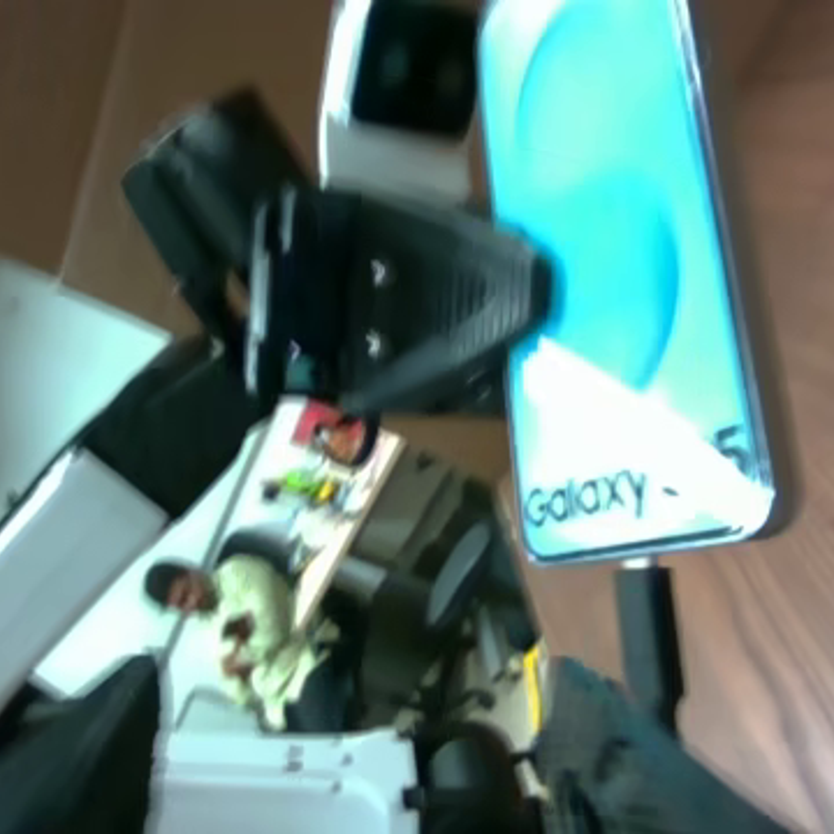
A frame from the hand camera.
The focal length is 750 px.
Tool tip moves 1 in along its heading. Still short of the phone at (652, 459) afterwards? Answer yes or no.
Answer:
Yes
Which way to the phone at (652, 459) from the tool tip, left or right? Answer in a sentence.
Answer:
In the photo, the phone at (652, 459) is found to the right of the gripper.
